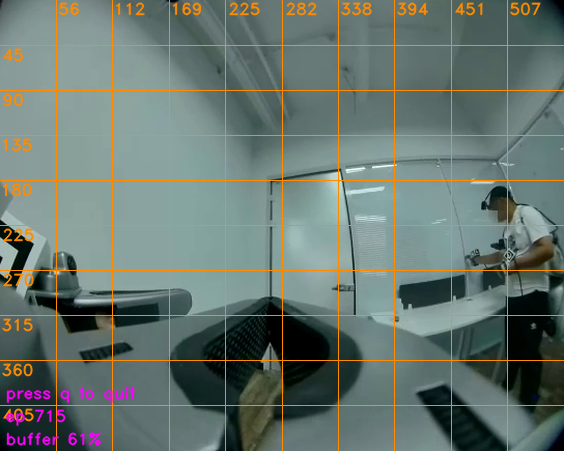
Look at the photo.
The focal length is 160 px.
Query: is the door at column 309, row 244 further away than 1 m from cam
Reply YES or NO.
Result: YES
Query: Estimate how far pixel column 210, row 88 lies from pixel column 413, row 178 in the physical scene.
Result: ~2.51 m
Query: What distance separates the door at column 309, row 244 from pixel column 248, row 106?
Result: ~2.20 m
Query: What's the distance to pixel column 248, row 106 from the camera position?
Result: ~2.01 m
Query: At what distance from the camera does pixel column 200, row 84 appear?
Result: ~1.15 m
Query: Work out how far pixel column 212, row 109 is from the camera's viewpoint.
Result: ~1.34 m
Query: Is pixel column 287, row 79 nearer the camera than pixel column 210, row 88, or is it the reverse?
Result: Pixel column 210, row 88
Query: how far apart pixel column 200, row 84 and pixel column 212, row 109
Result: ~0.30 m
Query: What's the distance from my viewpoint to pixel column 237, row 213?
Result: ~1.72 m
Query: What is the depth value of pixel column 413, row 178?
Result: ~1.49 m
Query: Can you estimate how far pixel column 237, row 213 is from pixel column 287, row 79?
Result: ~1.98 m
